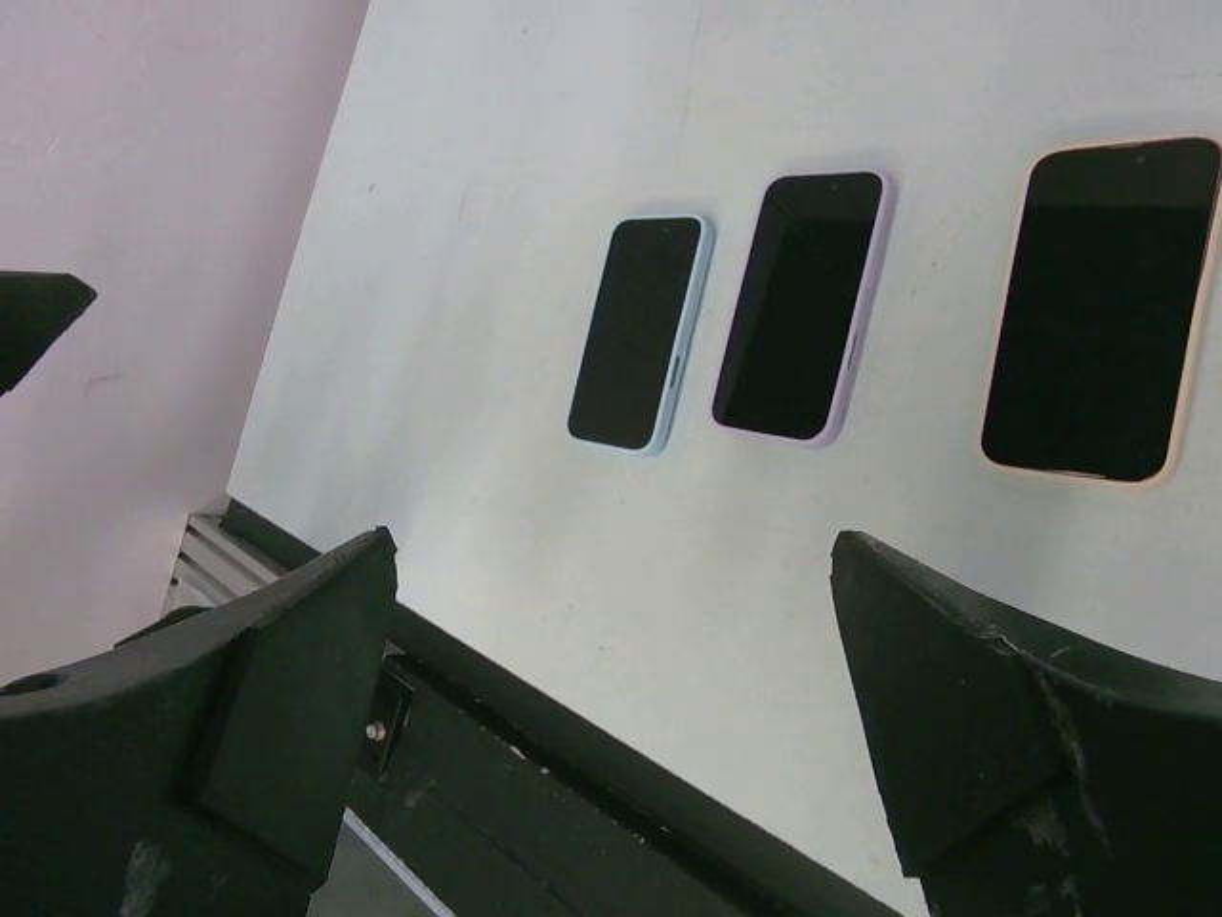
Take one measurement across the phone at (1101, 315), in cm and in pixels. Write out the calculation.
Real span ~ 14.4 cm
Endpoints: (1071, 472), (1135, 144)
Span in the image = sqrt((1135 - 1071)**2 + (472 - 144)**2) = 334 px
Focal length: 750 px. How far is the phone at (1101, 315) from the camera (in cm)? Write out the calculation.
Distance from the camera = focal length * real span / span in the image = 750 * 14.4 / 334 = 32.3 cm
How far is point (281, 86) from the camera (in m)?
0.748
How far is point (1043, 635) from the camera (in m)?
0.093
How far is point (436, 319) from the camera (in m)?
0.598
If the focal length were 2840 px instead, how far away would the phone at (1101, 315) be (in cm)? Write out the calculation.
Distance from the camera = focal length * real span / span in the image = 2840 * 14.4 / 334 = 122.4 cm
